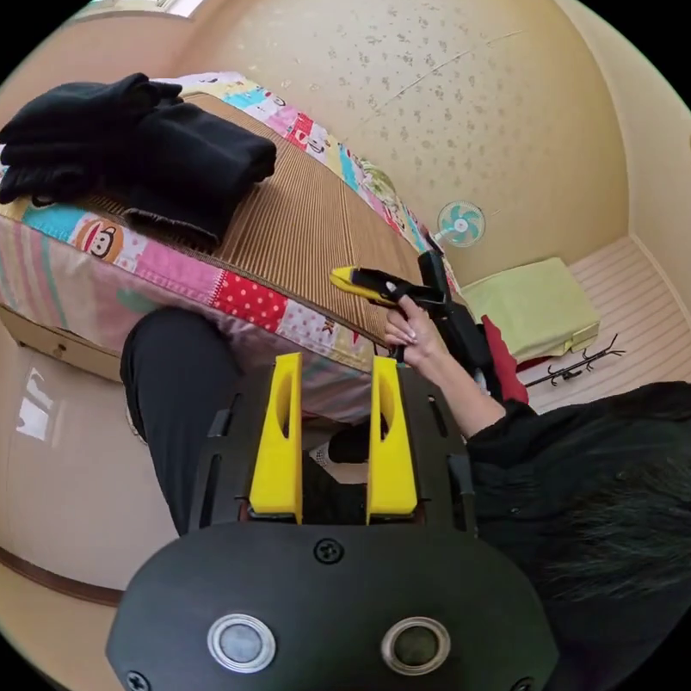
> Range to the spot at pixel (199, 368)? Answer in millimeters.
237
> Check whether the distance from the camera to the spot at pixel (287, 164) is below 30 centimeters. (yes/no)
No
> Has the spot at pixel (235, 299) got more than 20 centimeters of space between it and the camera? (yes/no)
Yes
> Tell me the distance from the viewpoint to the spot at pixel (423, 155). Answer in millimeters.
1321
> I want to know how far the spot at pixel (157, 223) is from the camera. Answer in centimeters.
23.7
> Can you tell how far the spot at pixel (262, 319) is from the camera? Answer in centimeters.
33.5
